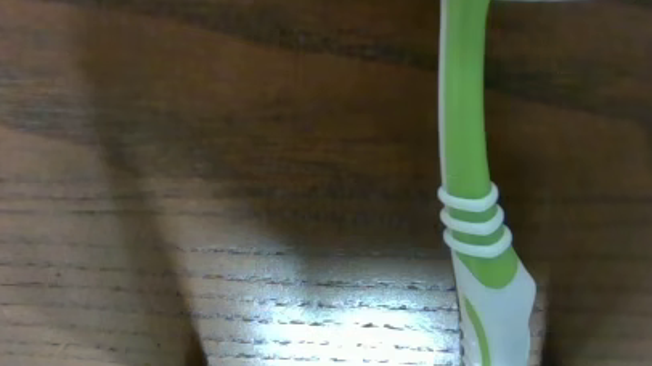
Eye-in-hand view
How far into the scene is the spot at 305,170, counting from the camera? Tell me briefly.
Roughly 8 cm from the viewpoint.

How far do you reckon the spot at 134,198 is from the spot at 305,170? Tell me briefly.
Estimated: 3 cm.

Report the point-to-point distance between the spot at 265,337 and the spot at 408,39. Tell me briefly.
My estimate is 5 cm.

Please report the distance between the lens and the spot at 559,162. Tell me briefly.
The depth is 7 cm.

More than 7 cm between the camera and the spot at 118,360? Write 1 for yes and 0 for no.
1

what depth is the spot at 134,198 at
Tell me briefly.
8 cm from the camera.

